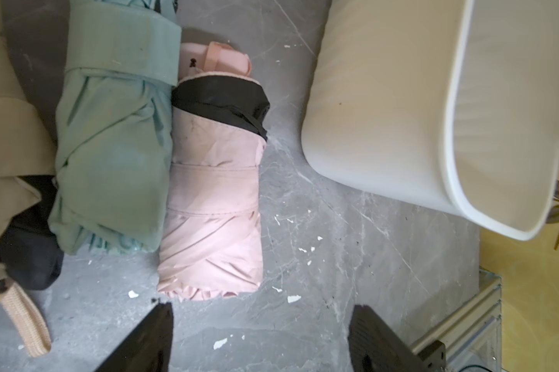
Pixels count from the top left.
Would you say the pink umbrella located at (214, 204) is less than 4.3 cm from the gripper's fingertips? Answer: No
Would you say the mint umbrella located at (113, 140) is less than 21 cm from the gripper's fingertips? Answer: Yes
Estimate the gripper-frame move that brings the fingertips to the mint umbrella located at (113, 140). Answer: Left by 6.7 cm / up by 4.6 cm / forward by 5.2 cm
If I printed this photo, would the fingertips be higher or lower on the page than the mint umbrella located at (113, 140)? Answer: Lower
